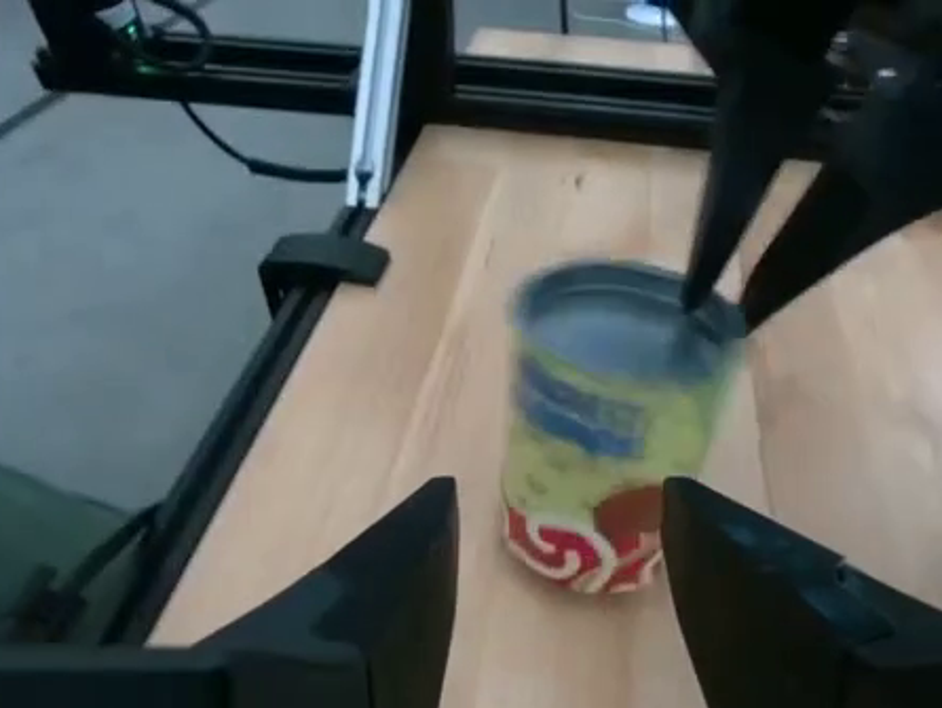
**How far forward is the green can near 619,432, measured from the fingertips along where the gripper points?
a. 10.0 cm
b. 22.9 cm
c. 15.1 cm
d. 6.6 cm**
d

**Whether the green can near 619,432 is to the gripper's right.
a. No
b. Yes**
b

